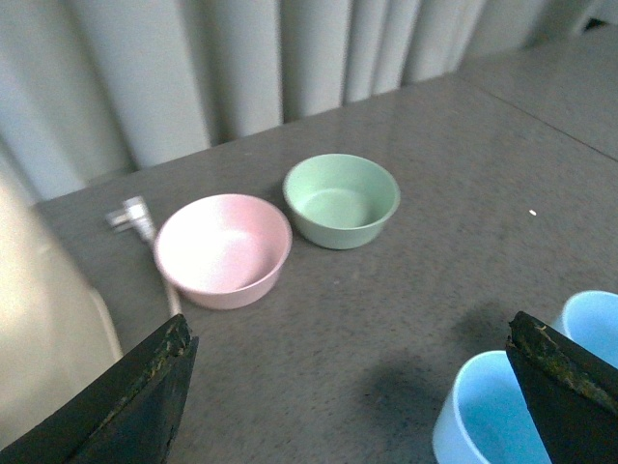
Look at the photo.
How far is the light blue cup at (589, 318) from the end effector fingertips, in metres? 0.273m
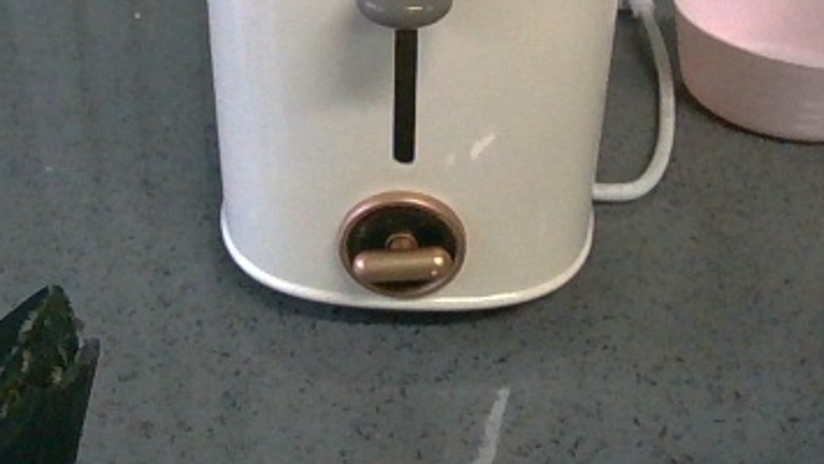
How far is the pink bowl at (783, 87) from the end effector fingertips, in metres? 0.338m
